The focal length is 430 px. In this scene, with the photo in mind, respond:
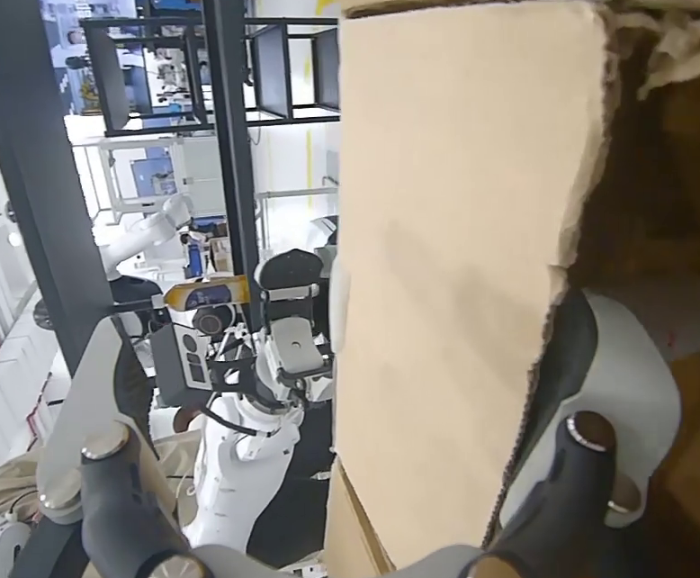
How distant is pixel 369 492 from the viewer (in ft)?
0.718

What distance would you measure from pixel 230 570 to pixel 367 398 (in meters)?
0.134

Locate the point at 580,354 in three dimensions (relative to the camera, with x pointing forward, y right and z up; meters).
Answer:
(0.079, 0.042, -0.013)

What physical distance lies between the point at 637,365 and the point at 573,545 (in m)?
0.033

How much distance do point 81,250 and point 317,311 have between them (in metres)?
0.633

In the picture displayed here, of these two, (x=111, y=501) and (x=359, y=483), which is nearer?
(x=111, y=501)

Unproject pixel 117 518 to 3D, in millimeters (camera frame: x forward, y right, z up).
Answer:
(72, -39, -38)

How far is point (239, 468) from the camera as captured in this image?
52.1 centimetres

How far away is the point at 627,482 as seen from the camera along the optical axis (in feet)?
0.240

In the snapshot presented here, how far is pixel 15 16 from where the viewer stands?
0.625m

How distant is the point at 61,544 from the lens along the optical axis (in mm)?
79

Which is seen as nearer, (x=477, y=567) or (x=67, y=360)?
(x=477, y=567)

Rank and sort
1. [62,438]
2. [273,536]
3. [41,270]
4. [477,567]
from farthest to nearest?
[273,536] > [41,270] > [62,438] > [477,567]

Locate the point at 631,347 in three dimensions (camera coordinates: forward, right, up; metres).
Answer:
(0.078, 0.051, -0.012)

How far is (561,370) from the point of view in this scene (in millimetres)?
81

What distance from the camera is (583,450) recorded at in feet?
0.223

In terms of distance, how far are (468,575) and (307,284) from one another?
349 millimetres

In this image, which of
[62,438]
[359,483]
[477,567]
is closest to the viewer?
[477,567]

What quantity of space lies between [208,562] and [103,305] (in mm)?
984

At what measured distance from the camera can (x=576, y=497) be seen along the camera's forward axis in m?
0.065

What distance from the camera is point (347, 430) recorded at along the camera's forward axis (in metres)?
0.238

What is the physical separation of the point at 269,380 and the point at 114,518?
14.10 inches

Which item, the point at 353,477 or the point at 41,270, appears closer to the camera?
the point at 353,477
